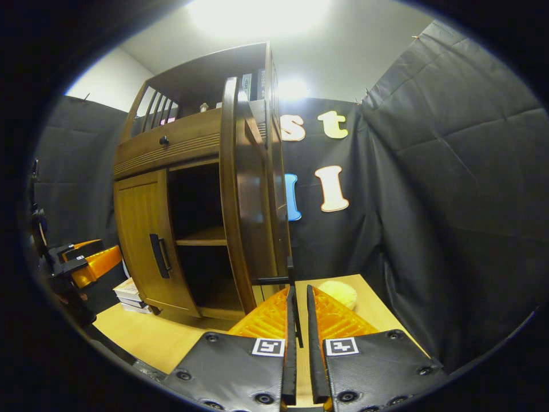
What's the z-distance of the spot at [313, 278] from the camera in mm? Roughly is fine. Say it as you would aloud.
one thousand one hundred fifty-nine millimetres

Measure the spot at [398, 297] to the spot at [219, 208], straight line. In mm, please. Roughly is fine. Say it as you would aloud.
one thousand ninety-seven millimetres

If I'm looking through this camera, how far away is the spot at [338, 170] in mm? Roughly is fine. Say it as you would aloud.
one thousand one hundred fifty-one millimetres

From the camera, how far is the spot at [170, 133] in mm? Roughly is fine. Say it as you would aloud.
four hundred twenty-two millimetres

which one closer to camera, the spot at [240, 332] or the spot at [214, 216]?
the spot at [240, 332]

Could you work out the distance between the spot at [214, 216] and the spot at [313, 278] in mm? Roughly is fine. Say it as you would aloud.
eight hundred thirty-one millimetres

The spot at [219, 208] — depth in mm? Roughly is fine. Say it as you would aloud.
seven hundred eighty-nine millimetres

